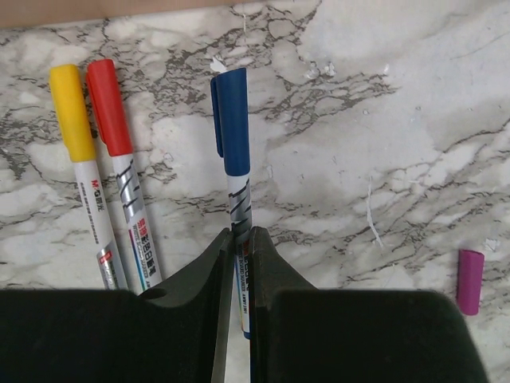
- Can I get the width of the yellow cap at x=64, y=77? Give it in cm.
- 1.3 cm
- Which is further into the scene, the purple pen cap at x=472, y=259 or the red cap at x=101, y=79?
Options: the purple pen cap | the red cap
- the purple pen cap
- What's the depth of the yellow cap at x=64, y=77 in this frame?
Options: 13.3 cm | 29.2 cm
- 13.3 cm
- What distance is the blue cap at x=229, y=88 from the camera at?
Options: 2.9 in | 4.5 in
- 4.5 in
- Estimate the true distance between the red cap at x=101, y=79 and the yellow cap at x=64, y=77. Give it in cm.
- 1.5 cm
